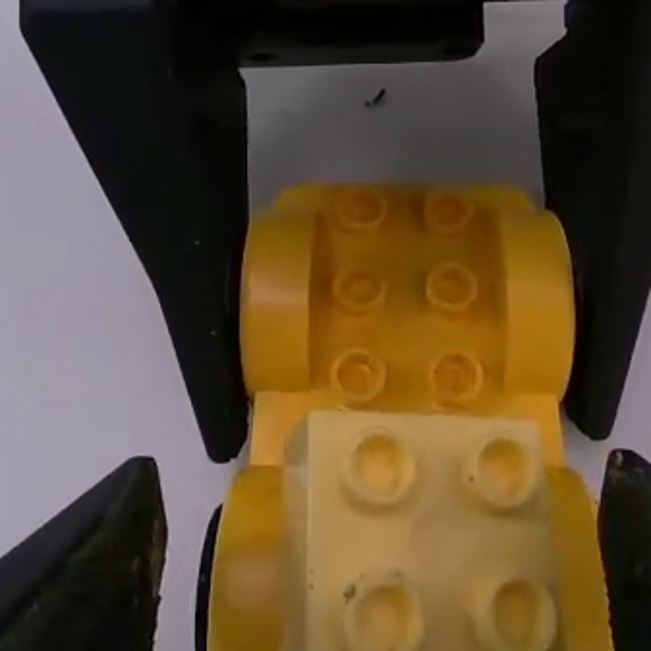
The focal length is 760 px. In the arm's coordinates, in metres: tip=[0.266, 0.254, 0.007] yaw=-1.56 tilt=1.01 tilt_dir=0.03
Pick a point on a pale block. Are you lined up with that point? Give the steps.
Pale block: pixel (427, 537)
Spot straight below the gripper: (384, 497)
Error right in the image ~ 0.005 m
Error up in the image ~ -0.005 m
Image right, in the arm's axes = (cos(yaw), sin(yaw)) = (cos(-1.56), sin(-1.56)) = (0.011, -1.000)
Image up, in the arm's axes = (-sin(yaw), cos(yaw)) = (1.000, 0.011)
Move = error right * image right + error up * image up = 0.005 * (0.011, -1.000) + (-0.005) * (1.000, 0.011) = (-0.005, -0.005) m
Target = tip + move = (0.266, 0.254) + (-0.005, -0.005) = (0.261, 0.249) m
Distance to move = sqrt((-0.005)**2 + (-0.005)**2) = 0.007 m
Lined up (within 0.02 m)? 0.007 < 0.02, so yes
